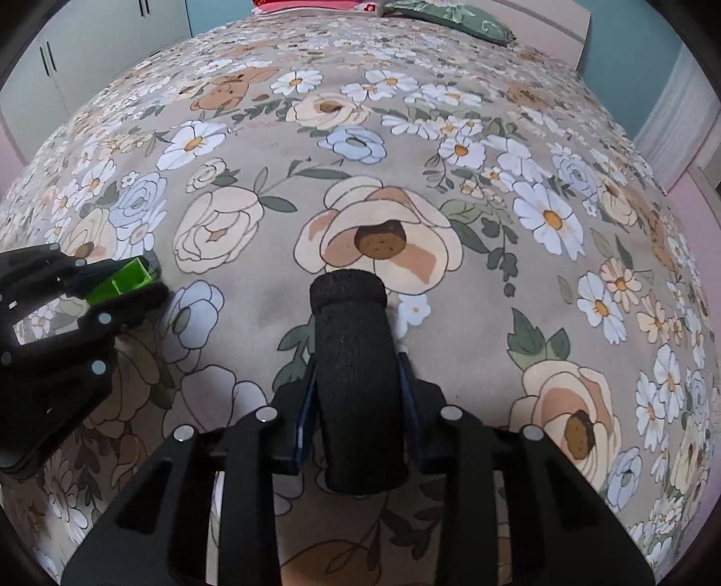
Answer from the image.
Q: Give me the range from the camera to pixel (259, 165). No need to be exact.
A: It's roughly 18 cm from the lens.
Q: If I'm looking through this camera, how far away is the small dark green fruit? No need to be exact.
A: I don't see any small dark green fruit in this image.
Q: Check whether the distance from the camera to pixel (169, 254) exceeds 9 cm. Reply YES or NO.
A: YES.
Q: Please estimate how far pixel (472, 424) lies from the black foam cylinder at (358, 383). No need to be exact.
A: Around 4 cm.
